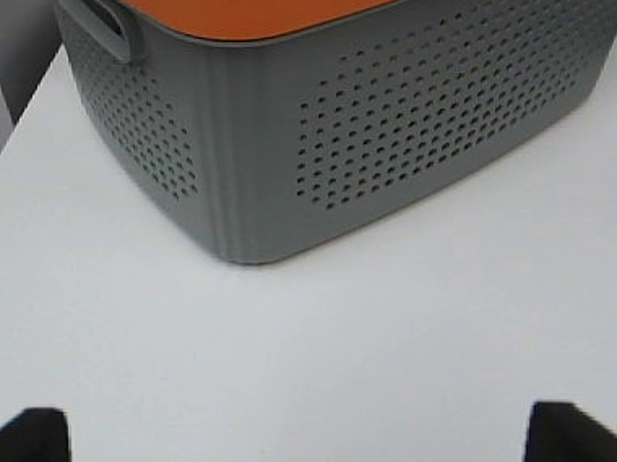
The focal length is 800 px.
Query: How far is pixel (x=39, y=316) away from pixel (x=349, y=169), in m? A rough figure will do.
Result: The straight-line distance between pixel (x=39, y=316) and pixel (x=349, y=169) is 0.19 m.
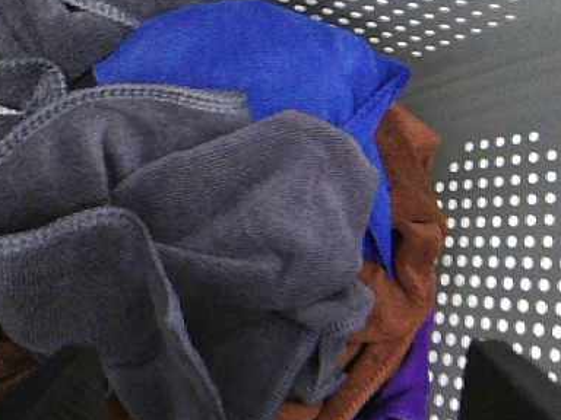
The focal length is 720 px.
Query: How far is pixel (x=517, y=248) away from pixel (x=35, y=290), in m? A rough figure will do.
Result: The straight-line distance between pixel (x=517, y=248) and pixel (x=35, y=290) is 0.23 m.
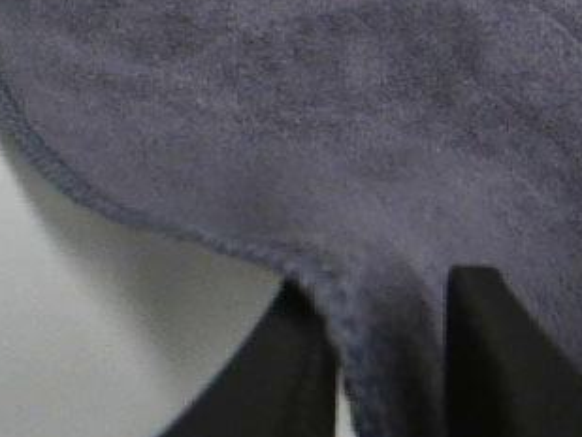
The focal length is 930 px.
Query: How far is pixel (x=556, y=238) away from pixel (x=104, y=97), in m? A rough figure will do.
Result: The straight-line distance between pixel (x=556, y=238) and pixel (x=104, y=97) is 0.12 m.
